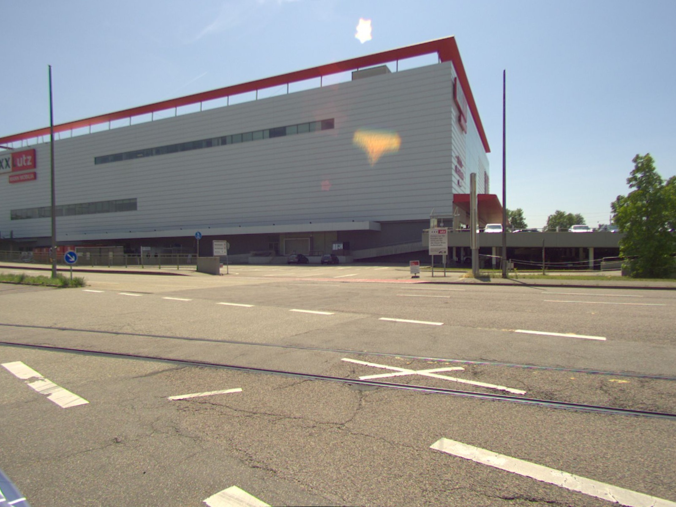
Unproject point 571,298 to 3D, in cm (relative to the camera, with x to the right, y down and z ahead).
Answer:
(685, 130, 1272)

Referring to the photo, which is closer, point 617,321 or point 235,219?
point 617,321

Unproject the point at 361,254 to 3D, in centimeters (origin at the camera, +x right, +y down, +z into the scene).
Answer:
(336, 24, 6302)

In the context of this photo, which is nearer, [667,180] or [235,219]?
[667,180]

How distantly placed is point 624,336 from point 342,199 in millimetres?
59548

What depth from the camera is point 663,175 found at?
2373cm

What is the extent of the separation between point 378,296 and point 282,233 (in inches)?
2275

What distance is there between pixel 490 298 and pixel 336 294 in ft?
15.9

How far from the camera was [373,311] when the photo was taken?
33.9 ft

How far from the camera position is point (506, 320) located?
879 cm

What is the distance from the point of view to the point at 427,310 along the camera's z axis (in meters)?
10.4

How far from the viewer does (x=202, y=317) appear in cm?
1000

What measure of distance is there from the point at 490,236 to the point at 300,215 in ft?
116

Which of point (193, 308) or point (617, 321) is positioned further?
point (193, 308)

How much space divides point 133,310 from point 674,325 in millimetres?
12154

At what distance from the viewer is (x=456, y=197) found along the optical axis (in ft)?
194

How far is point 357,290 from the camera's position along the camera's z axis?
16.4 metres

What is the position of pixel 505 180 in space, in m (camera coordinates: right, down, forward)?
(9.04, -3.85, 23.33)

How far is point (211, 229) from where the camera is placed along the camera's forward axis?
2746 inches

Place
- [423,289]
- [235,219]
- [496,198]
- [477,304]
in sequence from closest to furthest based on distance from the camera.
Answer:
[477,304], [423,289], [496,198], [235,219]

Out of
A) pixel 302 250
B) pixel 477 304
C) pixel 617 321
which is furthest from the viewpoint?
pixel 302 250

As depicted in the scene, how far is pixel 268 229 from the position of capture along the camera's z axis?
65.3 meters

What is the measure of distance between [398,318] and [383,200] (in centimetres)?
5486
